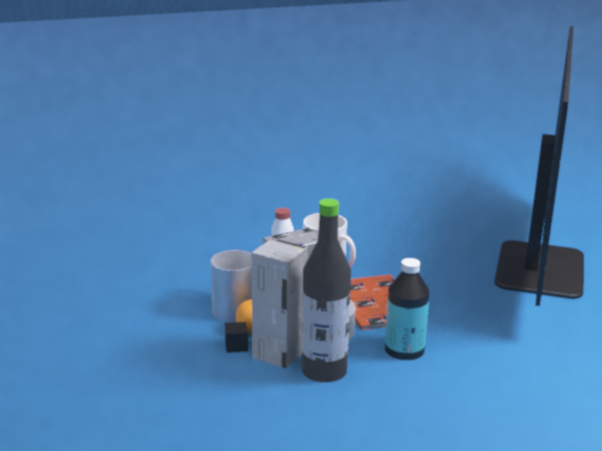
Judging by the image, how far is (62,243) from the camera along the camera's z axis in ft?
6.296

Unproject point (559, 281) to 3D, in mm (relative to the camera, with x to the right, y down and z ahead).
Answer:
(507, 110, 1771)

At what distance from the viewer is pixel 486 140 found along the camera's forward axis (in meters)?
2.579

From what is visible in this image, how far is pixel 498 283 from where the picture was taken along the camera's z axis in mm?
1763

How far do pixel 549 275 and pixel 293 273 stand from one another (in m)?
0.620

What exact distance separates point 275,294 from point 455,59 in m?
2.228

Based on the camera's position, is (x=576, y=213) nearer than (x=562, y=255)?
No

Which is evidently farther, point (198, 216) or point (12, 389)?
point (198, 216)

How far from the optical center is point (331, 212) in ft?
4.467

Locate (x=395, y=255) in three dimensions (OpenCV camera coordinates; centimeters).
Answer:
(19.8, 6.2, 189.1)

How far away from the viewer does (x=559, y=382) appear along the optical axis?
57.79 inches

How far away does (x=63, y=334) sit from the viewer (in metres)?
1.585

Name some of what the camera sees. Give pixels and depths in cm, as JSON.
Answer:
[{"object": "bottle", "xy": [406, 313], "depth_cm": 148.5}, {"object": "cube", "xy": [236, 337], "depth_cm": 152.7}]

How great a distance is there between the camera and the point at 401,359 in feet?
4.997

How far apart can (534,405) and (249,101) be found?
1.729 meters

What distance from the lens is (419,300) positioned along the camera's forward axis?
58.18 inches

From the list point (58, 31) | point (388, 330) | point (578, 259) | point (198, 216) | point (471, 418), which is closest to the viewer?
point (471, 418)

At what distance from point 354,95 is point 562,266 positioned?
1310 millimetres
